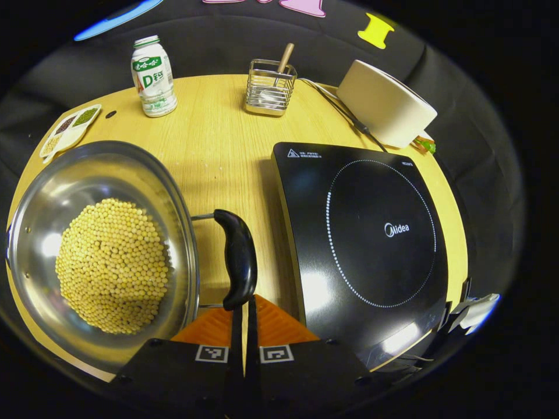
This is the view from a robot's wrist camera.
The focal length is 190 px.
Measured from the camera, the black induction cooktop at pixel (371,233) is 18 centimetres away.
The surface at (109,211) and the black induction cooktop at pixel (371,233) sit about 31 centimetres from each other.
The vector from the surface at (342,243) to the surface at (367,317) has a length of 9 centimetres.
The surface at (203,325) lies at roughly 8 centimetres from the camera.
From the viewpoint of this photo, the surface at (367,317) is 14 centimetres away.
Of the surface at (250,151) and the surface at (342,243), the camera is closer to the surface at (342,243).
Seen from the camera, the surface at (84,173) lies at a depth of 13 centimetres.
